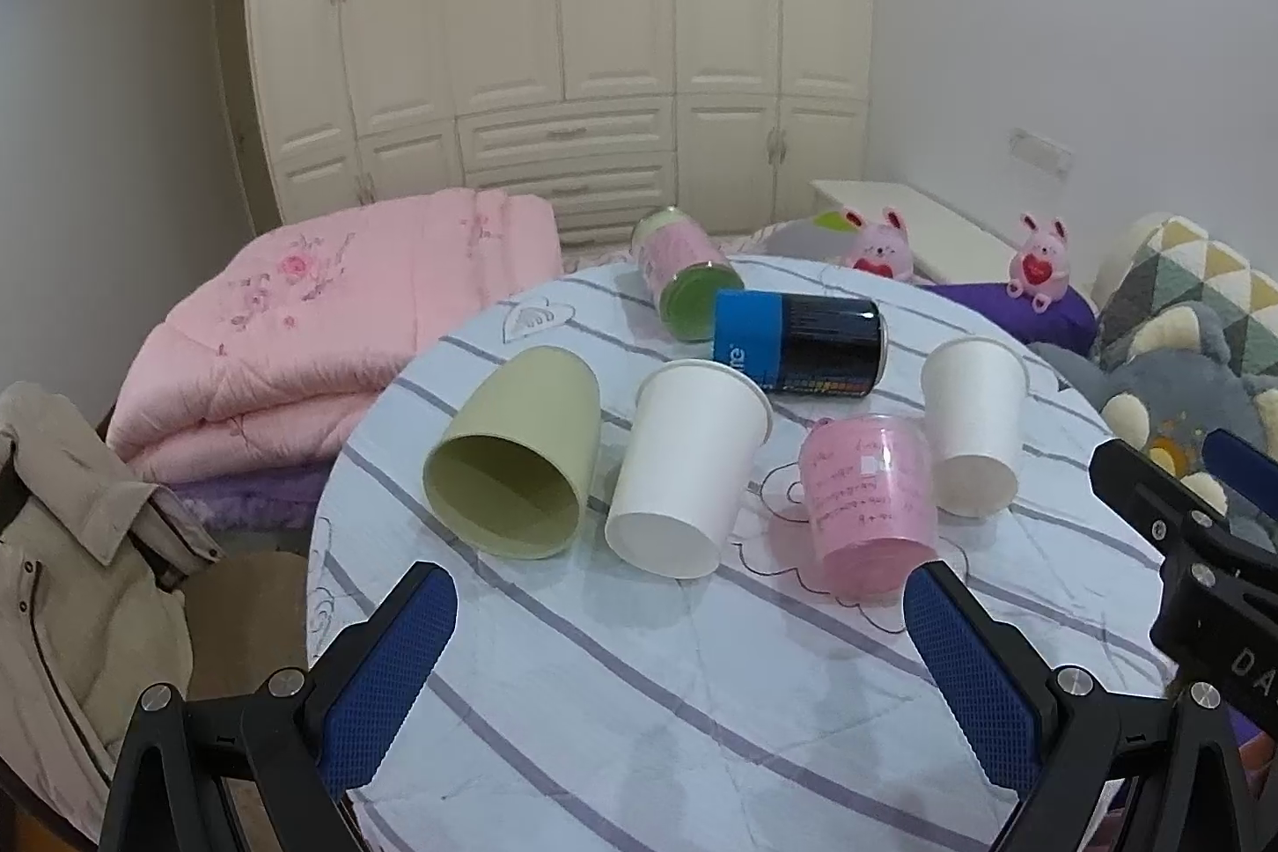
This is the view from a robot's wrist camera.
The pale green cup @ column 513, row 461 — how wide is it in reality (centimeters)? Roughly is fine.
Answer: Around 7 centimeters
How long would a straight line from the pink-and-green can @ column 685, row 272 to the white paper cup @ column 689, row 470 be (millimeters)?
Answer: Around 185 millimeters
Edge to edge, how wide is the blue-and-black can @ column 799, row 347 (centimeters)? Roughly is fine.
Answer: Around 6 centimeters
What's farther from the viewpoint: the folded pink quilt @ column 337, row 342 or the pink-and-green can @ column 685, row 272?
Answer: The folded pink quilt
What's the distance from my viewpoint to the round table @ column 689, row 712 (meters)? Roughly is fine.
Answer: Around 0.19 meters
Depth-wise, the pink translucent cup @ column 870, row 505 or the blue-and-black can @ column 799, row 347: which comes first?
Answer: The pink translucent cup
